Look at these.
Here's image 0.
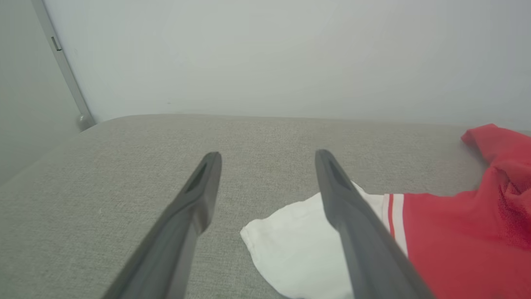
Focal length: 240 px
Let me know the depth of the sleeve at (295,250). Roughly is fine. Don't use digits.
Eight inches

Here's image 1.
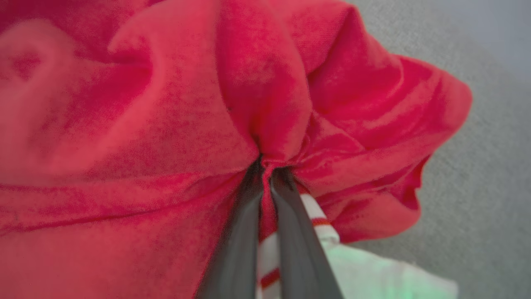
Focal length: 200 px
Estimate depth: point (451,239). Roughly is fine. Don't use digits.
Four inches

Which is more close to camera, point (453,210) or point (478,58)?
Point (453,210)

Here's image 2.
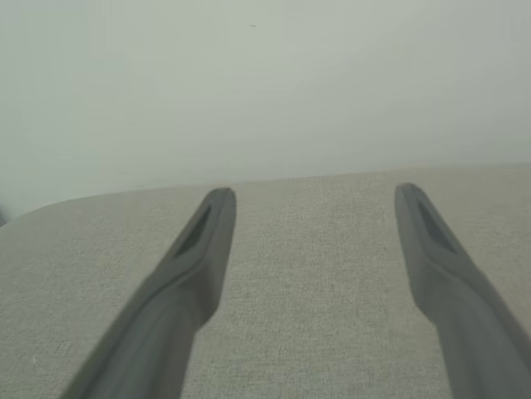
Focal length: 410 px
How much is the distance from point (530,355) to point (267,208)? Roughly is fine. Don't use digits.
Fifteen inches

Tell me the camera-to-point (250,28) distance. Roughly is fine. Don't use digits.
Twenty-four inches

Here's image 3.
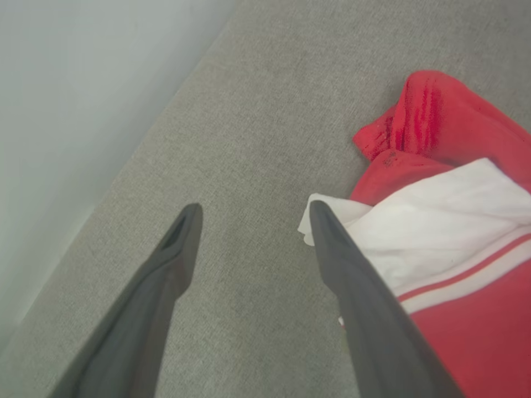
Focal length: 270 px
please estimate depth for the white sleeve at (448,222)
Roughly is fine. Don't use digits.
Six inches

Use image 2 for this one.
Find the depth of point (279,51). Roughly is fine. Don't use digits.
Twenty-four inches

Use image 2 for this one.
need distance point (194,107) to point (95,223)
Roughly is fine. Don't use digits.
Eleven inches

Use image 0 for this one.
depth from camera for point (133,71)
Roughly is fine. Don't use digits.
Twenty-six inches

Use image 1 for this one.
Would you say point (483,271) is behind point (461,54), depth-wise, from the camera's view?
No

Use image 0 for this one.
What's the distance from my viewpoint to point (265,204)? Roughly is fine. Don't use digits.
Ten inches

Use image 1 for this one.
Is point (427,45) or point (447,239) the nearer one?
Point (447,239)

